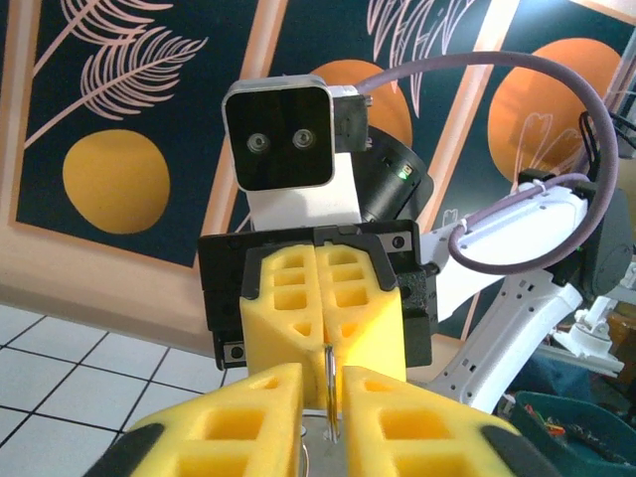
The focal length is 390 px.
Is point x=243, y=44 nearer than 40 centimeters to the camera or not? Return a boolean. False
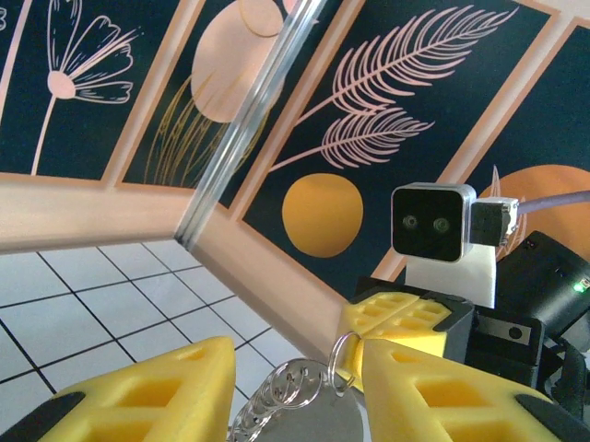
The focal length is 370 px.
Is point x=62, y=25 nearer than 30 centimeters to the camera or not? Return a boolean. False
